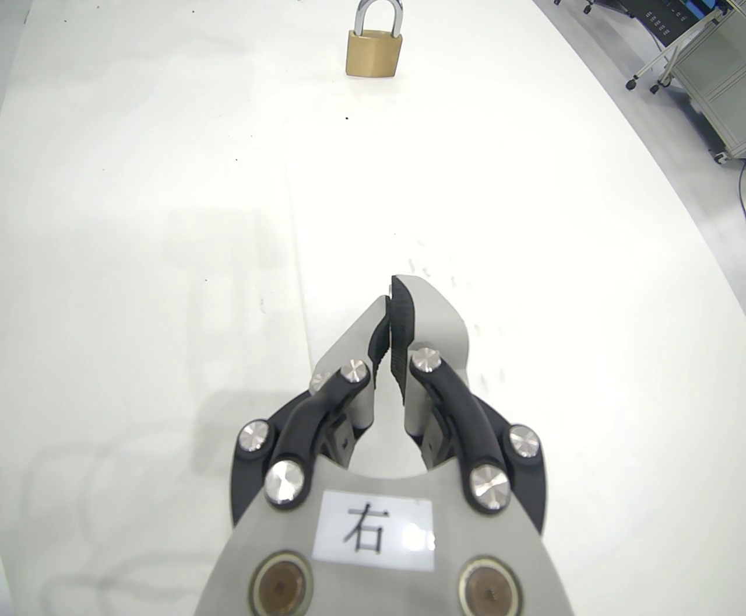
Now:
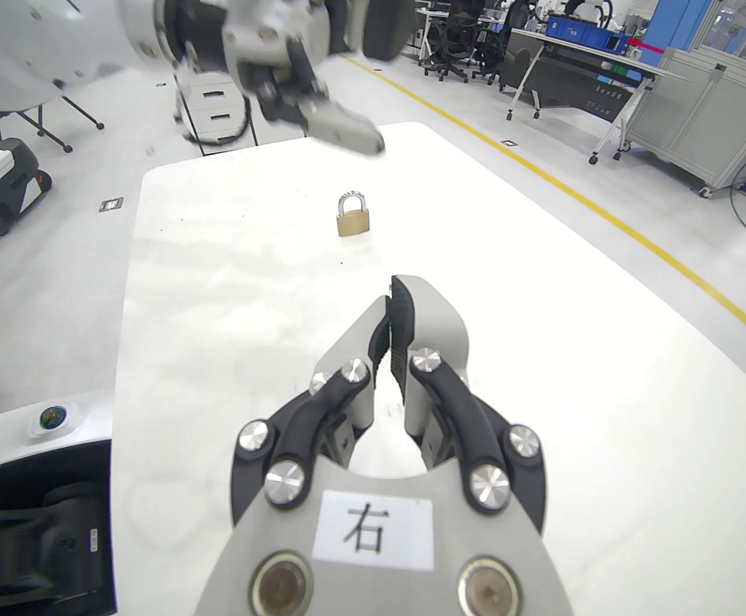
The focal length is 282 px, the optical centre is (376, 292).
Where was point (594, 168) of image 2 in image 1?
[628, 94]
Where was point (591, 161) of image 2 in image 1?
[628, 85]
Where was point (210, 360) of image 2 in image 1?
[119, 243]
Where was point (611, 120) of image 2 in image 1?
[665, 44]
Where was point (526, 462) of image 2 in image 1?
on the gripper
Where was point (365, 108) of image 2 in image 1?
out of view
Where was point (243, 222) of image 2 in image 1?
[194, 23]
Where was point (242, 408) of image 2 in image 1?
[169, 328]
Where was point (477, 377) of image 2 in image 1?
[519, 329]
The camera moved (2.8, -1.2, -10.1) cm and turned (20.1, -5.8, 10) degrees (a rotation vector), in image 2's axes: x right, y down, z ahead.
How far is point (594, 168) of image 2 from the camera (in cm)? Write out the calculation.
In image 1: (628, 94)
Lens distortion: too large to triangulate
Estimated depth ≈ 226.8 cm
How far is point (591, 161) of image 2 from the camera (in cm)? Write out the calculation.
In image 1: (628, 85)
Lens distortion: too large to triangulate
Estimated depth ≈ 228.8 cm
